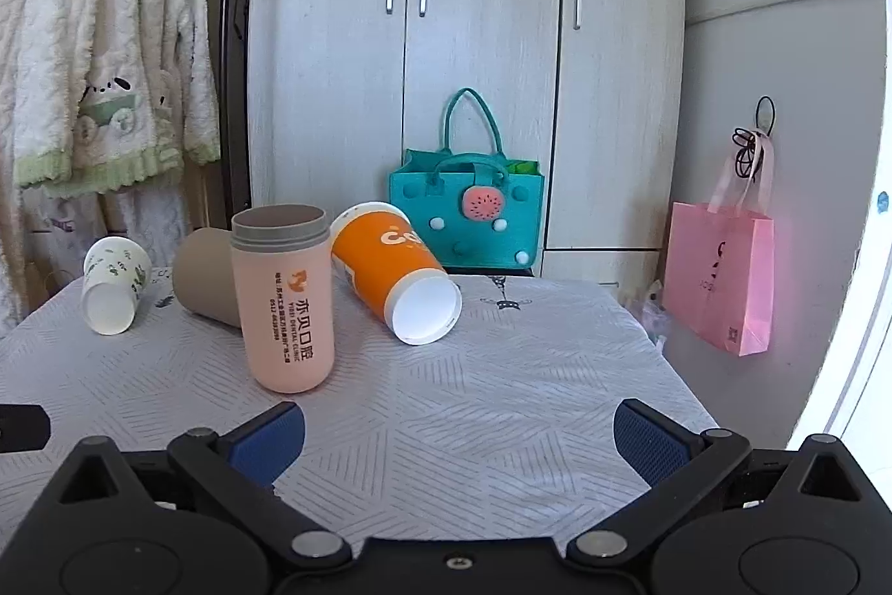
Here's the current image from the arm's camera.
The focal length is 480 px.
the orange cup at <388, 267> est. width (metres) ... 0.069
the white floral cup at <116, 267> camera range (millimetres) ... 349
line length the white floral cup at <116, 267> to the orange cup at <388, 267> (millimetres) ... 251
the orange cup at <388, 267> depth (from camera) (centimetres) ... 37.1
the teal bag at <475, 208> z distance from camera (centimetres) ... 90.2
